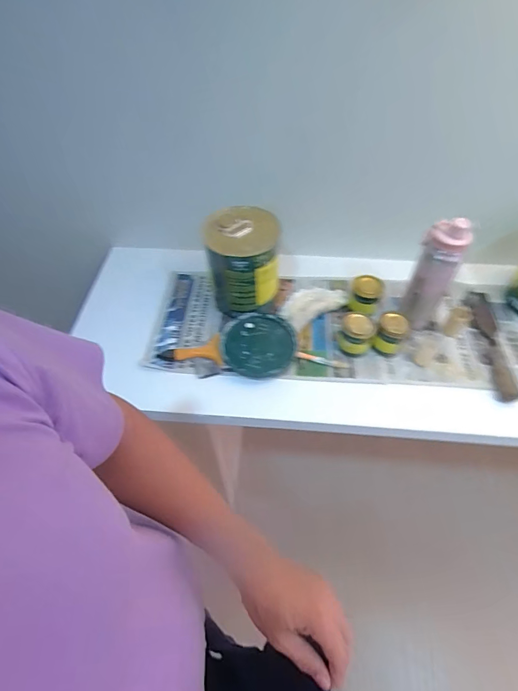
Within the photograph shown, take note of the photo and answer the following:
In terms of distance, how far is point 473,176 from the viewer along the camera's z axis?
835 mm

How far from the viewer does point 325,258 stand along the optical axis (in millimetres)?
1031

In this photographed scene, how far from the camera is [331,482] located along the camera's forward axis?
1.393 meters

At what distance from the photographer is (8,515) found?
0.201 metres

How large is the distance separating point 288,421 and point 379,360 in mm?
244

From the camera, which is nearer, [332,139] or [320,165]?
[332,139]

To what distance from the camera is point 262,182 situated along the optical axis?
0.712 metres

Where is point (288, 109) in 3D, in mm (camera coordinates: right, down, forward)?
(37, -296, 480)

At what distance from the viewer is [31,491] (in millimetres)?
218

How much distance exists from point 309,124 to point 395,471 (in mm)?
1227

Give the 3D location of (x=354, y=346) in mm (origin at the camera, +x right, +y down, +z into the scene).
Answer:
(205, 2, 820)

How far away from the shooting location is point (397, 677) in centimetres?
109.1

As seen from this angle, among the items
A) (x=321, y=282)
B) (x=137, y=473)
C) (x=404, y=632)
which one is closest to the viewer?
(x=137, y=473)

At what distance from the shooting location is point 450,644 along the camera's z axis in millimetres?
1111

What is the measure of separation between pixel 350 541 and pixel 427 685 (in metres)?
0.398

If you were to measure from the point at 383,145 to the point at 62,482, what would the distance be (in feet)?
2.301

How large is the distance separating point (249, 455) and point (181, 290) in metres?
0.702

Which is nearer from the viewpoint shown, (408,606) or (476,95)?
(476,95)

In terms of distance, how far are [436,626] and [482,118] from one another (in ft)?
4.375

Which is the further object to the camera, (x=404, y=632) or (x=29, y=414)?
(x=404, y=632)

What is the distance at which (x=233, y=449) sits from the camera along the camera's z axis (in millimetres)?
1360

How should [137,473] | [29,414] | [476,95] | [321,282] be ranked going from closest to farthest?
[29,414] < [137,473] < [476,95] < [321,282]

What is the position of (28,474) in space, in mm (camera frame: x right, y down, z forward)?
(-133, 74, 221)
